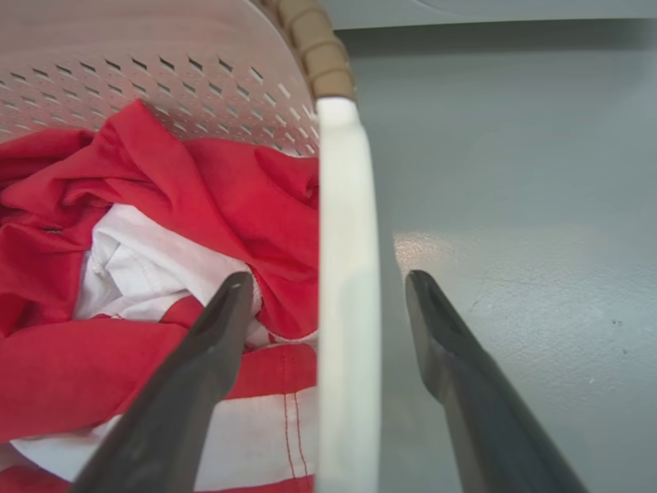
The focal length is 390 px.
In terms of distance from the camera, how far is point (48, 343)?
0.167 m

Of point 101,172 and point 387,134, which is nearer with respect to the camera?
point 101,172

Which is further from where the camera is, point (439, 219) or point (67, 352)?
point (439, 219)

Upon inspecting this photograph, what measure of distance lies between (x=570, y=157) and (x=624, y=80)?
4.6 centimetres

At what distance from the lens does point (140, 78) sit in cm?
15.5

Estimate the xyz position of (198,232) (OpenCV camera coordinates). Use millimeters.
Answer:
(-48, -5, 147)

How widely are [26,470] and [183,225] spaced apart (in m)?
0.124

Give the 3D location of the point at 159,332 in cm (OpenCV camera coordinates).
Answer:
(-7.0, 3.6, 16.1)

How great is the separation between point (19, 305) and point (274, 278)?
0.117 meters

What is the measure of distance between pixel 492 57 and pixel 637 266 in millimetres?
130

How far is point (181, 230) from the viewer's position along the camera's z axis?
0.151 m

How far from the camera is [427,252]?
206mm

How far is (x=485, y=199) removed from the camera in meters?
0.203

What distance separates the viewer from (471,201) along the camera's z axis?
0.205 meters

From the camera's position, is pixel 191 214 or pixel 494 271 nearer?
pixel 191 214

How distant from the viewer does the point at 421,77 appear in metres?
0.220

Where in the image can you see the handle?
(346, 219)

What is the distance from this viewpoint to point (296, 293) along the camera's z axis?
157 millimetres
